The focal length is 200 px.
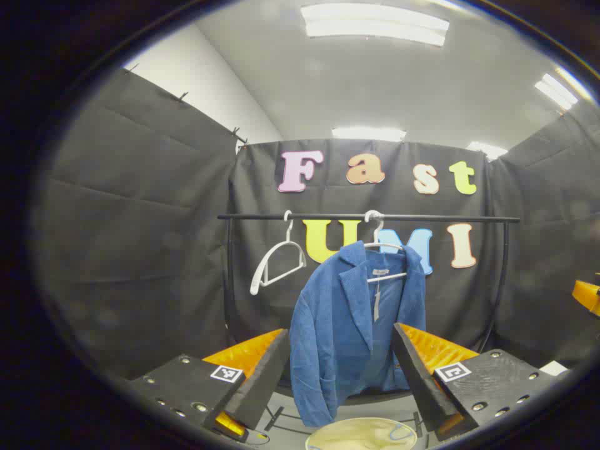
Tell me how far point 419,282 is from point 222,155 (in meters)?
1.447

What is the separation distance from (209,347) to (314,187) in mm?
1278

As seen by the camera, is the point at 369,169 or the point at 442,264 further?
the point at 369,169

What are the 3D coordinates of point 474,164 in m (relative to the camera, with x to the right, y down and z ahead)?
(1.087, -0.469, 0.858)

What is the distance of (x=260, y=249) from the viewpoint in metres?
1.161

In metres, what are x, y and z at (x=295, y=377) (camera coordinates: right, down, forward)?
(-0.036, 0.403, 0.340)

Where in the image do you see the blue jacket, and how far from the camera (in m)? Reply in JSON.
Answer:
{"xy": [342, 324], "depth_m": 0.407}

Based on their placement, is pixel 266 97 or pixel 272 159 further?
pixel 266 97

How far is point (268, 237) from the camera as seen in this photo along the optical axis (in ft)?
3.828

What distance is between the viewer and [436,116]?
6.037 ft

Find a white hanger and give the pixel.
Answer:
[376,243]

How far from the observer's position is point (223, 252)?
1192 millimetres

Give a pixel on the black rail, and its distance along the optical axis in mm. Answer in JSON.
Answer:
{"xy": [370, 217], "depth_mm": 499}

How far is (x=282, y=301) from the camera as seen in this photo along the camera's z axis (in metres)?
1.082

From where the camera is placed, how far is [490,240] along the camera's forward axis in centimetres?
77.6

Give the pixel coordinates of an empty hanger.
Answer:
[278,260]

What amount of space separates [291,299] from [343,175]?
0.896m

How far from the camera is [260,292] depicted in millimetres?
1115

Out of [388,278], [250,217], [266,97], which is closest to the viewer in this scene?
[388,278]

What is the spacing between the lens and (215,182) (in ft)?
4.006

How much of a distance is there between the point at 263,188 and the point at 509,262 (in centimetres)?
160.6
